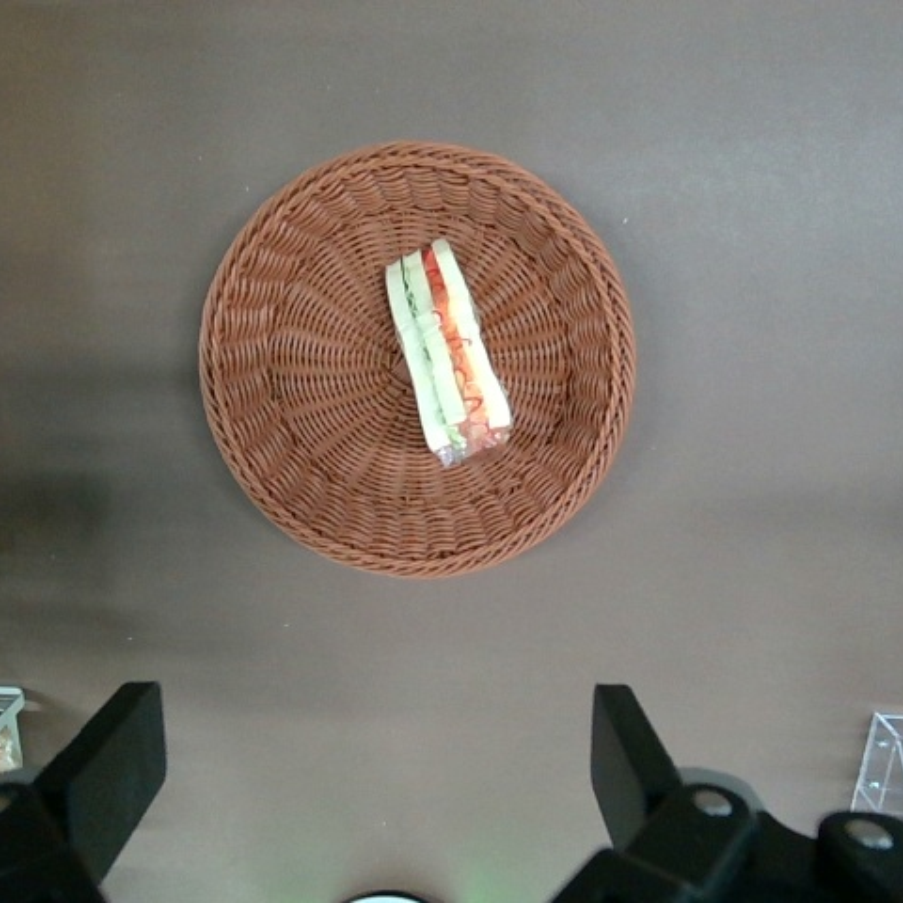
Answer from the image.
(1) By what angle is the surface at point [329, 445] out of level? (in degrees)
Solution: 2
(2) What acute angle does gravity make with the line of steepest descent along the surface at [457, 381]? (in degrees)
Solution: 48
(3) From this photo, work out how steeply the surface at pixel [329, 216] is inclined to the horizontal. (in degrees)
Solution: 57
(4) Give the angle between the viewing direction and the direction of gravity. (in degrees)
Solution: 15
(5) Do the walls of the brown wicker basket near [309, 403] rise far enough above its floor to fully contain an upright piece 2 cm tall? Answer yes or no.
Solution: yes
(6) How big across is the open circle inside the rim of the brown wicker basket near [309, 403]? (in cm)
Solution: 27
